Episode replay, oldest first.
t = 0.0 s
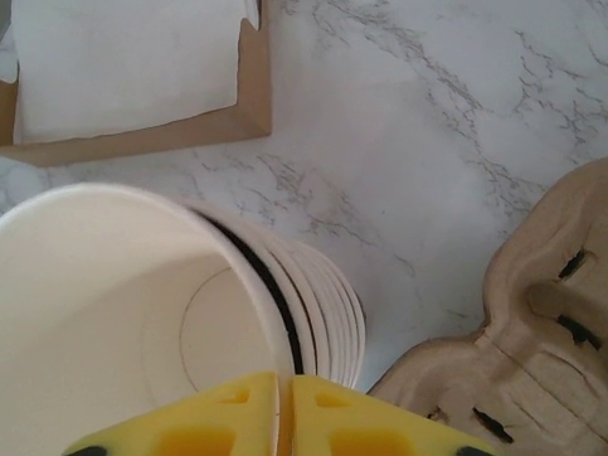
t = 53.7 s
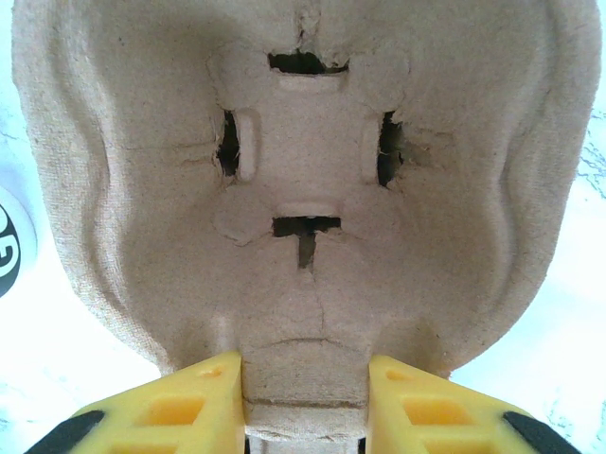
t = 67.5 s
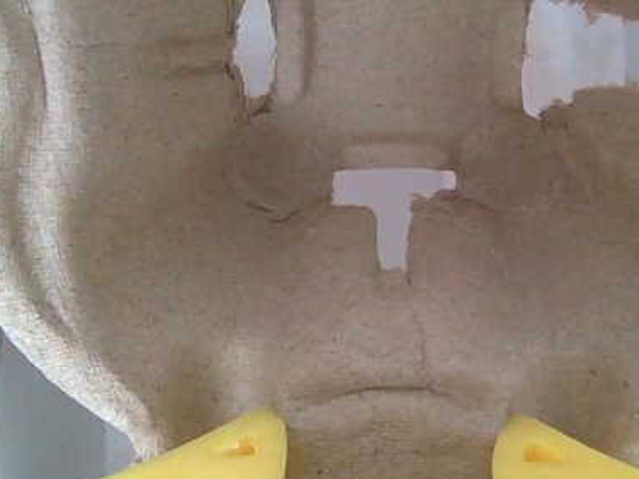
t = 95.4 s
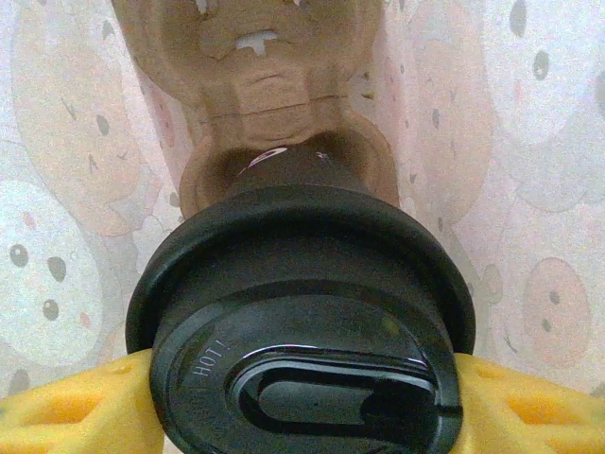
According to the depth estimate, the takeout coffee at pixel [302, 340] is 7 cm from the camera.
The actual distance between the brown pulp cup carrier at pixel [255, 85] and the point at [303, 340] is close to 13 cm.
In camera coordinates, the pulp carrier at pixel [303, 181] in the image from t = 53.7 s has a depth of 11 cm.
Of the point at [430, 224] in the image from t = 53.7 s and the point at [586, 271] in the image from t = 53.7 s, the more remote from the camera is the point at [586, 271] in the image from t = 53.7 s.
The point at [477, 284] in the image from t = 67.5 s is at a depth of 10 cm.
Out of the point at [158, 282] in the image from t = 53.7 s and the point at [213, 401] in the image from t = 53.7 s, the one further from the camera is the point at [158, 282] in the image from t = 53.7 s.
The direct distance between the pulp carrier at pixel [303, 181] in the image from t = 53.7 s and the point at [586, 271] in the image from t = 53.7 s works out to 14 cm.
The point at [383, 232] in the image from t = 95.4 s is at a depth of 8 cm.
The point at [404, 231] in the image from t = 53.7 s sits 10 cm from the camera.
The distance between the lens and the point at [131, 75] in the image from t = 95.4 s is 15 cm.
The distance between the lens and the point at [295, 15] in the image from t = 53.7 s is 9 cm.
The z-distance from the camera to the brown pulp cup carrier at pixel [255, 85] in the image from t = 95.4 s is 17 cm.
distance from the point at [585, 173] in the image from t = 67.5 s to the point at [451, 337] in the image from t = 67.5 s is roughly 3 cm
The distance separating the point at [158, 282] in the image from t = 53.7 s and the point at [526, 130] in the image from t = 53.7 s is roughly 9 cm.
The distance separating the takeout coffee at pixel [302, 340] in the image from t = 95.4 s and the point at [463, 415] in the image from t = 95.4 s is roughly 4 cm.
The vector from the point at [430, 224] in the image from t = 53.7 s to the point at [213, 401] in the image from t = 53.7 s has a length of 7 cm.
